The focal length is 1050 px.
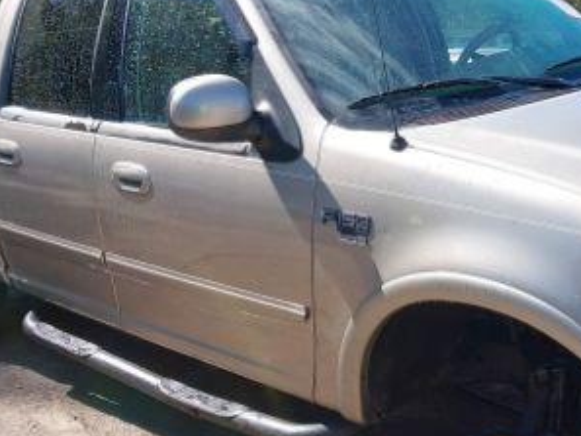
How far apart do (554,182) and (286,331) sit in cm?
114

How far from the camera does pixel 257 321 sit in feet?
11.8

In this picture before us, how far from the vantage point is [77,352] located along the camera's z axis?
443cm

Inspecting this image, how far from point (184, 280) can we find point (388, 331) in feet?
3.00

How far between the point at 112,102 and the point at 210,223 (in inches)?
34.1

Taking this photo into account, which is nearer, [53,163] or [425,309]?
[425,309]

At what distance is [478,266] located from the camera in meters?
2.83

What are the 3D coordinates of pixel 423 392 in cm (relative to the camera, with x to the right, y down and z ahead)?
(45, 59, 353)

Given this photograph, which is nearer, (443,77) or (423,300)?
(423,300)

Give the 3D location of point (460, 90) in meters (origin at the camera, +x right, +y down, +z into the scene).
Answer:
(0.57, -0.42, 3.46)

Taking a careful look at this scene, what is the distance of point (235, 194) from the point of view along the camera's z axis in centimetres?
355

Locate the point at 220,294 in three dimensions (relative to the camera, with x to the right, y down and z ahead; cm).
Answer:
(-24, 26, 371)

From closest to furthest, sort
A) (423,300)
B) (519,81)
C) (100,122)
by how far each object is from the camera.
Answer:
1. (423,300)
2. (519,81)
3. (100,122)

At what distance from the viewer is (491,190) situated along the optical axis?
2829 mm

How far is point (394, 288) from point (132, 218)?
1.34m

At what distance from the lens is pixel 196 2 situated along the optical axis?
396 centimetres

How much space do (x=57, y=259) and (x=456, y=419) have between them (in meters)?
1.79

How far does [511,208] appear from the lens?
2.77m

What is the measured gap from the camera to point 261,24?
3.62 metres

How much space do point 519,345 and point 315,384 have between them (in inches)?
26.6

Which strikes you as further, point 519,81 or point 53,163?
point 53,163

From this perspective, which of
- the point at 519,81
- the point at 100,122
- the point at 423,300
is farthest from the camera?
the point at 100,122

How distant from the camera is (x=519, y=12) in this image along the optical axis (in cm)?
403
